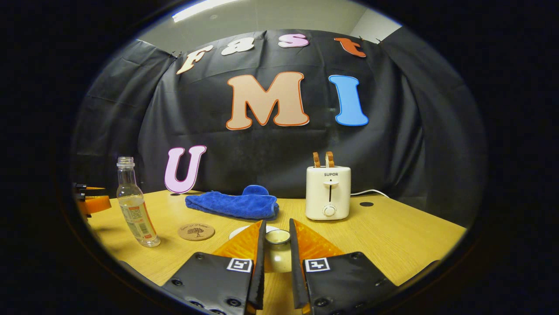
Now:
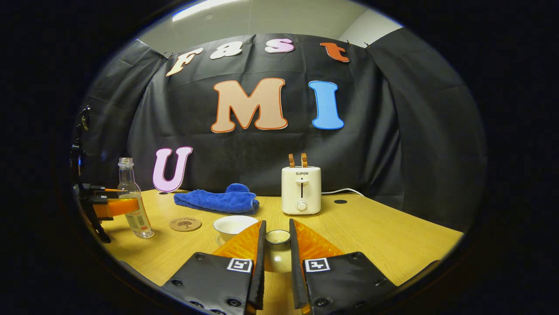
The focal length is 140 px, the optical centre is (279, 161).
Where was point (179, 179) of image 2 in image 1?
[192, 179]
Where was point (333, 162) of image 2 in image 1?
[358, 161]
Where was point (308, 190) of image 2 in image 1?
[337, 193]
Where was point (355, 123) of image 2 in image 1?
[379, 119]
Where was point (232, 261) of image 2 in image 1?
on the gripper
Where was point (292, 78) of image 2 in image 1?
[311, 72]
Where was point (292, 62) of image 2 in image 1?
[309, 56]
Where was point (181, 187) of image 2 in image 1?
[194, 188]
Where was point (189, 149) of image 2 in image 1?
[203, 148]
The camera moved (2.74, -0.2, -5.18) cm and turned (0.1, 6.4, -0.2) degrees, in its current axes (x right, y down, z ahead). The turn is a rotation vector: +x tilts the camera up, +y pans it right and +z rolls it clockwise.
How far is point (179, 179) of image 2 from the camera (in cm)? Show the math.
Match in image 1: (192, 179)
Lens distortion: too large to triangulate
Depth by eye ≈ 62.2 cm
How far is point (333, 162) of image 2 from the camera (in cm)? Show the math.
Match in image 1: (358, 161)
Lens distortion: too large to triangulate
Depth by eye ≈ 64.3 cm
